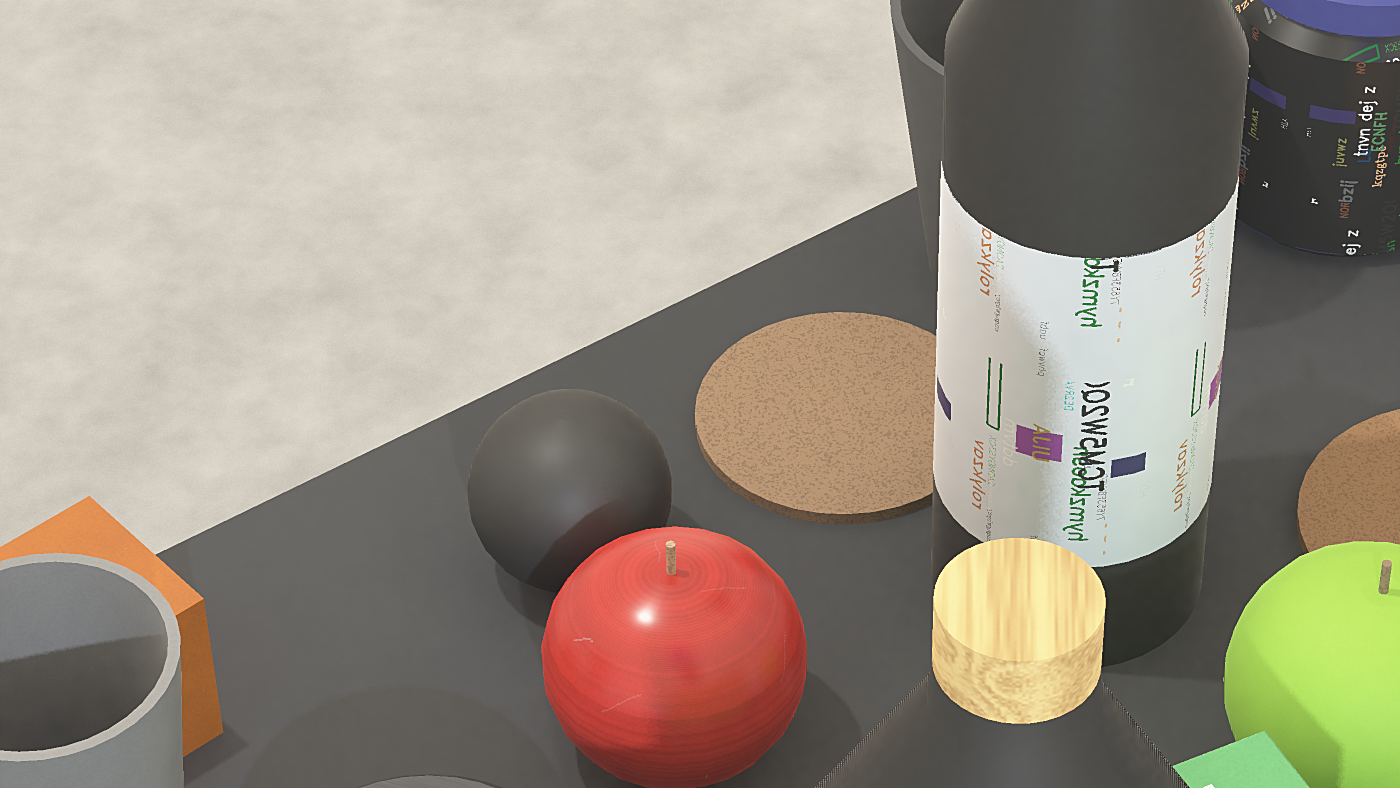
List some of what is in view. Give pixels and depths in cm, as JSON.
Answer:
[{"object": "ball", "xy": [565, 483], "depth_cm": 111.9}]

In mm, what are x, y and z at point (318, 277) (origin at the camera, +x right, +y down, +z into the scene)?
(-238, -73, 2576)

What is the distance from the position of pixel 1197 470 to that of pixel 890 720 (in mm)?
365

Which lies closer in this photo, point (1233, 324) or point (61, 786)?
point (61, 786)

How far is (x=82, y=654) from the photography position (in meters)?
1.031

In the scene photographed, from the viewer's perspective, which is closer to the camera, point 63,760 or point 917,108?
point 63,760

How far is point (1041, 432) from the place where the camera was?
107.4 centimetres

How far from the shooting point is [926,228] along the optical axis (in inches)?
48.51

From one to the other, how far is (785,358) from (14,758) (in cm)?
33.0

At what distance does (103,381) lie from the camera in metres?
2.511

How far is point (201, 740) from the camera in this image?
1.117 m

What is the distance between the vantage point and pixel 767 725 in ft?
3.529

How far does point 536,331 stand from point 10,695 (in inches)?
59.37

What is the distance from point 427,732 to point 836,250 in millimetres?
227

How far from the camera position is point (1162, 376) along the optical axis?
106.4 centimetres

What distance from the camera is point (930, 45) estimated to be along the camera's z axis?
1222 millimetres

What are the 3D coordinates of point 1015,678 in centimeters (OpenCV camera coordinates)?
(5.5, 4.9, 71.4)

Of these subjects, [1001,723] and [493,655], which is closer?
[1001,723]
